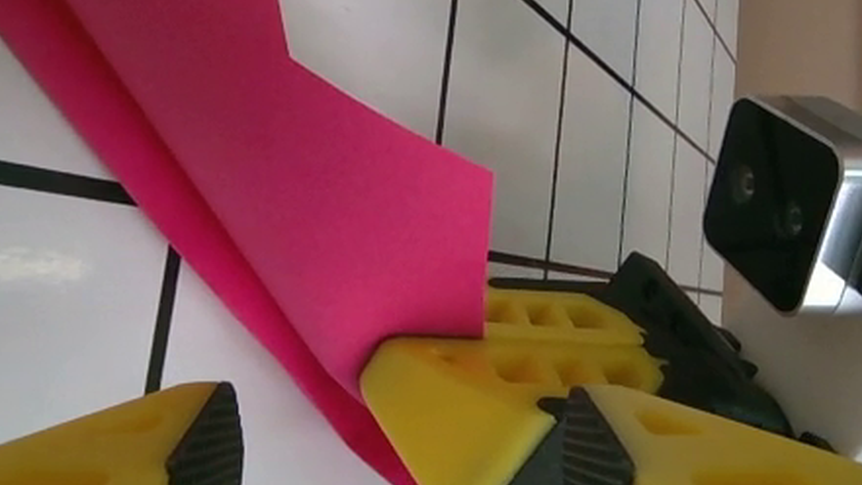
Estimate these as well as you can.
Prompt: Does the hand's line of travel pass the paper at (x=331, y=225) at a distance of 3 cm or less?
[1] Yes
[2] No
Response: [1]

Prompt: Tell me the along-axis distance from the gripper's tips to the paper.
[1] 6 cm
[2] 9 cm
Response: [1]

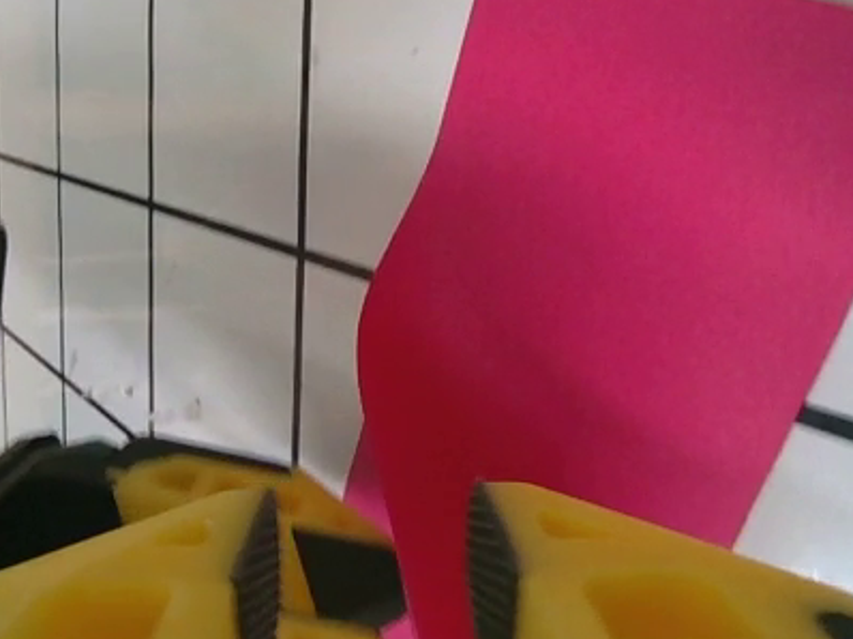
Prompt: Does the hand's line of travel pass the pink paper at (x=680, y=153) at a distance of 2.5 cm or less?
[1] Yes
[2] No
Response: [2]

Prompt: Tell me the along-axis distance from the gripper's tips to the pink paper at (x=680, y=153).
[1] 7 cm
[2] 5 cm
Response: [1]

